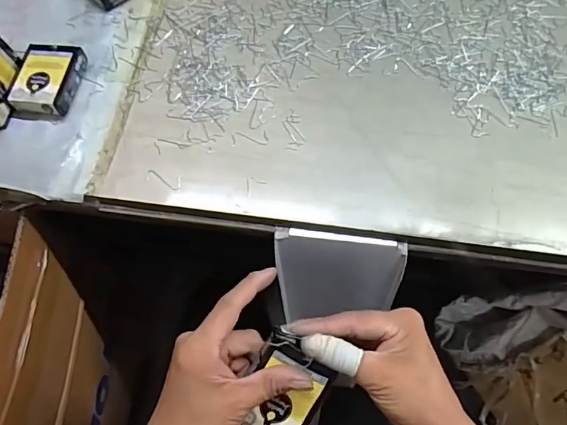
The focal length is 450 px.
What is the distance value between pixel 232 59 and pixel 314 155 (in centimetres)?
14.4

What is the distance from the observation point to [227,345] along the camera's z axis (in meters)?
0.330

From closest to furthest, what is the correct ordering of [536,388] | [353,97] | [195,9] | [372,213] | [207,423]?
[207,423], [372,213], [353,97], [195,9], [536,388]

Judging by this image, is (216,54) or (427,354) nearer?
(427,354)

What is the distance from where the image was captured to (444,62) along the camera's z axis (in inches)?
18.21

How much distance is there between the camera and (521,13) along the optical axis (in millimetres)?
486

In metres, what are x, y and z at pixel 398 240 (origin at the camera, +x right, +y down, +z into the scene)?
(0.103, 0.024, 0.404)

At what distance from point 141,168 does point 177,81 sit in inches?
4.13

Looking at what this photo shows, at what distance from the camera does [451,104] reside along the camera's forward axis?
0.443 metres

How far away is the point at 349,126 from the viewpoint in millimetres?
437

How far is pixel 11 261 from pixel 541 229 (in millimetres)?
480

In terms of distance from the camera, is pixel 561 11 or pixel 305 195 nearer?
pixel 305 195

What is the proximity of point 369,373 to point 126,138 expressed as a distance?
31.0cm

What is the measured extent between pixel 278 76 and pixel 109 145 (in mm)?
182

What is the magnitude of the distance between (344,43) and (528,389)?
594 mm

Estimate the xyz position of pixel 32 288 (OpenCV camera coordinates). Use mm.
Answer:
(-247, 74, 453)

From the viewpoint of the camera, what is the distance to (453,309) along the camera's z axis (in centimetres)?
73.8

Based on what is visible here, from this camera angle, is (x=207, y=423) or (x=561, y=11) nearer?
(x=207, y=423)

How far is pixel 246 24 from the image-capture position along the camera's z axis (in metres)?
0.494

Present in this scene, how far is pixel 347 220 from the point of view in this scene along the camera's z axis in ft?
1.326

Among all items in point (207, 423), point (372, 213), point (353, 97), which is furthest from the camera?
point (353, 97)

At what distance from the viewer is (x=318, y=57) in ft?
1.550

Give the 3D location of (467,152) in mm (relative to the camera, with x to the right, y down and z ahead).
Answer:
(174, -58, 423)
